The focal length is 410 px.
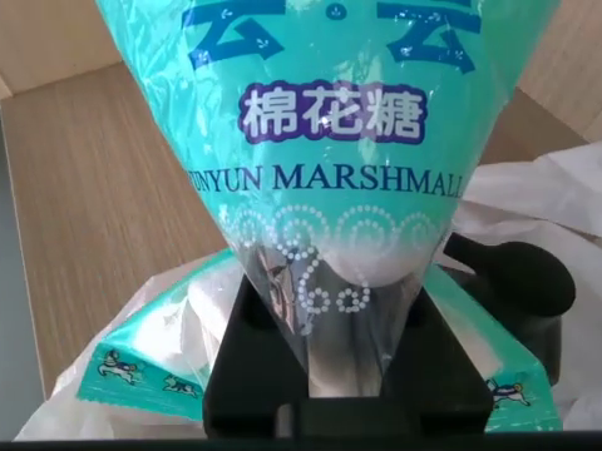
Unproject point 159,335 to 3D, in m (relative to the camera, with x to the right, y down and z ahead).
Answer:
(-0.035, 0.027, 0.100)

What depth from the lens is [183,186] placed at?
13.23 inches

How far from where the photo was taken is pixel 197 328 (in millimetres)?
99

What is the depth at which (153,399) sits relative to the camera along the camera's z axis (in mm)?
106

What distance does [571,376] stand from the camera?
0.190 meters

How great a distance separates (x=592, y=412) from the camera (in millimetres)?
178

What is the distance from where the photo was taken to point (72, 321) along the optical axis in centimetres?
26.6

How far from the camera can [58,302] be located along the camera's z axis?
0.273m

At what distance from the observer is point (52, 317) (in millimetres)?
267

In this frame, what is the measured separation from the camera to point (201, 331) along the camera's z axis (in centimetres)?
9.9
